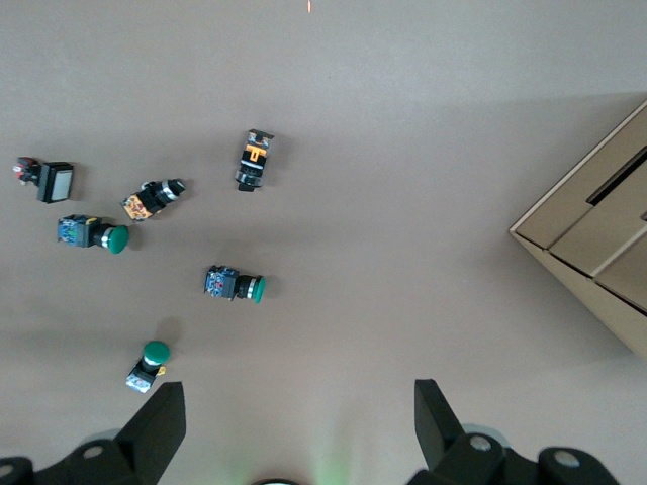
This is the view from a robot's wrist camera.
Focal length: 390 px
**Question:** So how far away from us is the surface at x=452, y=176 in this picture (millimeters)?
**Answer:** 519 mm

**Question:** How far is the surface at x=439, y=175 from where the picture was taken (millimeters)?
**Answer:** 519 mm

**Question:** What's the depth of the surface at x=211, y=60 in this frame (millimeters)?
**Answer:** 469 mm

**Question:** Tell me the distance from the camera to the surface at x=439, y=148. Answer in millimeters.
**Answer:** 507 mm

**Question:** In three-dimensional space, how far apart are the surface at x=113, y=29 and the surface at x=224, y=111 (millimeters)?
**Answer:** 155 mm

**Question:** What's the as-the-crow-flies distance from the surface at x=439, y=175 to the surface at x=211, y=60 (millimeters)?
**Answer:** 320 mm

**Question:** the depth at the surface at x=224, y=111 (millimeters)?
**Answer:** 488 mm

